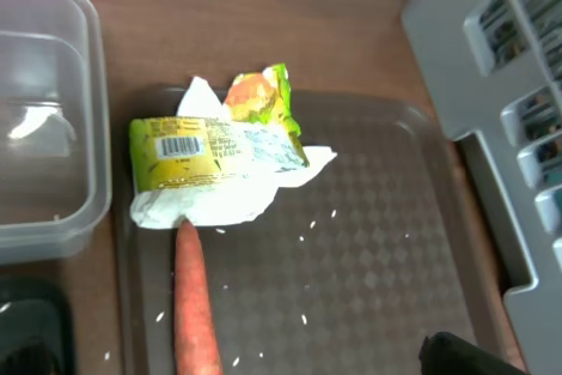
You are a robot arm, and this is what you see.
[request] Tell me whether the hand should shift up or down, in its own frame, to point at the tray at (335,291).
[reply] down
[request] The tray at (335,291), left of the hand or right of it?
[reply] right
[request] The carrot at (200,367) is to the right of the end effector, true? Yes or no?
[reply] no
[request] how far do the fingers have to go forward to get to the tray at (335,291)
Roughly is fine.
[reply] approx. 17 cm
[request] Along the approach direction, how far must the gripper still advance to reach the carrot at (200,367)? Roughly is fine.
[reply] approx. 10 cm
